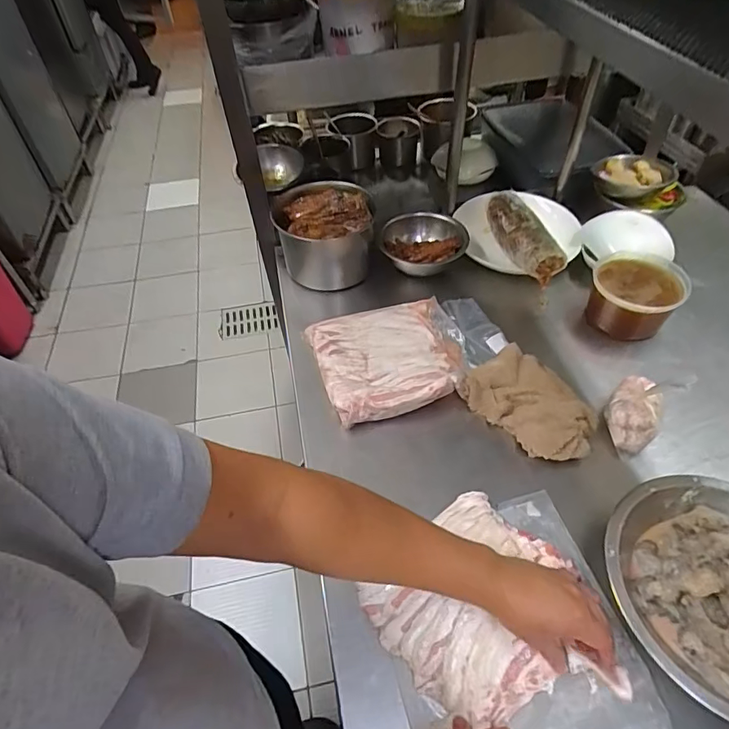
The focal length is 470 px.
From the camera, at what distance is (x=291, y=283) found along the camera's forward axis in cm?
97.3

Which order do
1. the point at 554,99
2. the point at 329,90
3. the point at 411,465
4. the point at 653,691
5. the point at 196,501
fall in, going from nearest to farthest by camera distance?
the point at 196,501 < the point at 653,691 < the point at 411,465 < the point at 329,90 < the point at 554,99

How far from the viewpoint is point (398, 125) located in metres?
1.443

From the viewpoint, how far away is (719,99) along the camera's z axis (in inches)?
51.03

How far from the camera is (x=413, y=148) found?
4.509 feet

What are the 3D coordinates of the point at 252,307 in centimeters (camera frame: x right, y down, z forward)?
(-55.2, -27.9, 230.4)

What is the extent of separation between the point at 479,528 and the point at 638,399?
303 mm

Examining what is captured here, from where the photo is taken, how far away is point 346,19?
1028mm

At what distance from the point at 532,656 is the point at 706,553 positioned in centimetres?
22.2

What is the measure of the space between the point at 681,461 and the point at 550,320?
1.037 feet

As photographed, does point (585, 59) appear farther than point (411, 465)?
Yes

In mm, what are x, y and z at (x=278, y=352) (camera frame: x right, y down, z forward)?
(-381, -52, 2072)

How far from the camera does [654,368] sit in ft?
2.600

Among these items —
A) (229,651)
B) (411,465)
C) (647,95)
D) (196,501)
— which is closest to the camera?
(196,501)

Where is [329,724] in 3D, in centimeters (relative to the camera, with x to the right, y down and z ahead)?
(-8.7, 88.4, 114.9)

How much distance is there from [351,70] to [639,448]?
2.311 ft

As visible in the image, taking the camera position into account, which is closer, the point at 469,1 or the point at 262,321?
the point at 469,1

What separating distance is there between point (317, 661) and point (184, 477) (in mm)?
1191

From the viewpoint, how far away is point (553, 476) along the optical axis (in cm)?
64.9

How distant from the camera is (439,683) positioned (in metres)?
0.488

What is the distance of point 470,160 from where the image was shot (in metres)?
1.208

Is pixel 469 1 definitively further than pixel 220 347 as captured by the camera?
No

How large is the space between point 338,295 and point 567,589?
657mm
